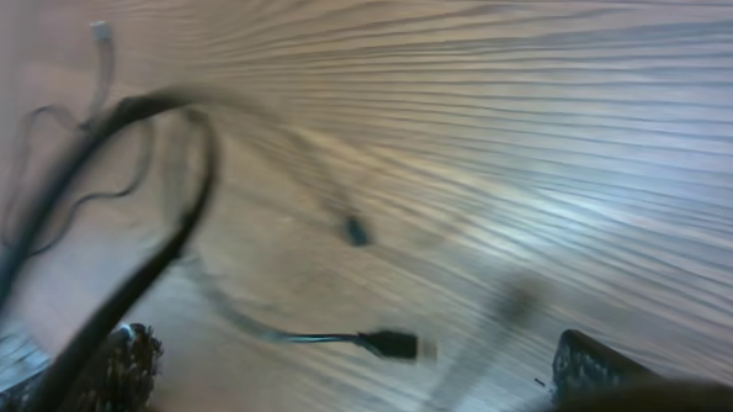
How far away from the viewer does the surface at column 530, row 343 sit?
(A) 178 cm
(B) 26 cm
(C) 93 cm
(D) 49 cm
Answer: (B)
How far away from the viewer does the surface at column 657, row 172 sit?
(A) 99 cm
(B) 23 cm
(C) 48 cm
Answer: (B)
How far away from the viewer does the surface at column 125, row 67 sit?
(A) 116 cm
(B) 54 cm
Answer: (B)
